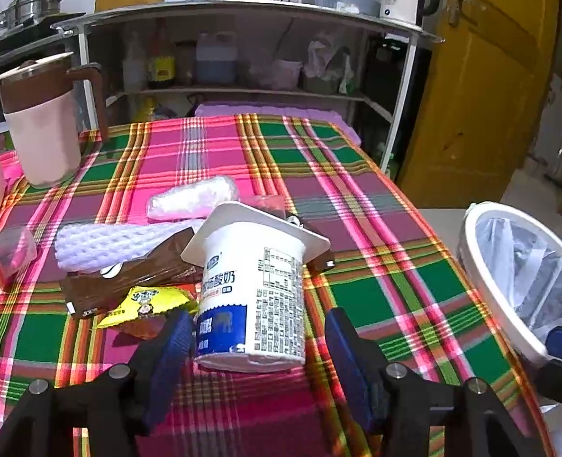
<question>what depth is the plaid-covered tabletop at (382,299) at
In mm, please. A rough figure will do. Write numbers in words. Not visible? Then just say 'NOT_FOUND'.</question>
<answer>one hundred eighty-four millimetres</answer>
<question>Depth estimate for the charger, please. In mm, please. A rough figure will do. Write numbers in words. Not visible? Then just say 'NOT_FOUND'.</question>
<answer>NOT_FOUND</answer>
<question>How far off is the brown wrapper from whoever took this picture in mm? A rough figure will do. Write numbers in words. Not visible? Then just say 'NOT_FOUND'.</question>
<answer>one hundred forty-four millimetres</answer>
<question>Can you tell how far pixel (192,249) is from the camera in mm? A rough figure will do. Write numbers in words.</question>
<answer>one hundred forty-five millimetres</answer>
<question>Point to the upside-down yogurt cup. Not visible? Then just say 'NOT_FOUND'.</question>
<answer>(252,289)</answer>
<question>Point to the brown-lidded pink jug. Not visible? Then just say 'NOT_FOUND'.</question>
<answer>(42,119)</answer>
